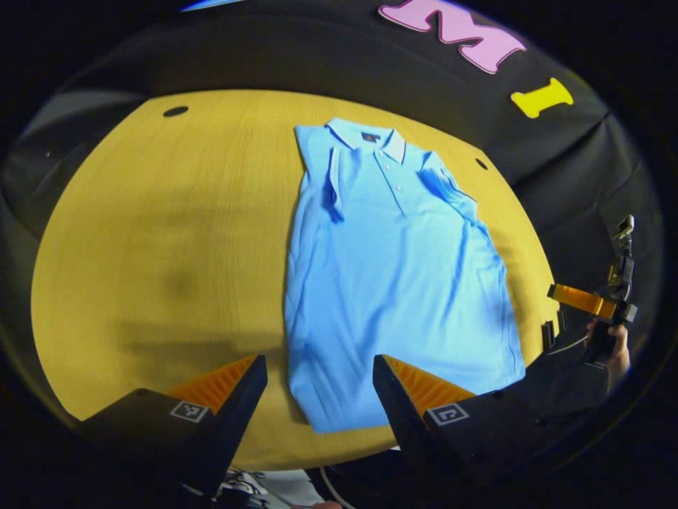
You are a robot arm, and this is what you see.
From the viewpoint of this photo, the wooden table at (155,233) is 18.5 centimetres away.
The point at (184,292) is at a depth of 17.4 centimetres.
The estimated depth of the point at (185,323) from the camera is 16.2 centimetres.
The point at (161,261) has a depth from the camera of 17.7 centimetres.
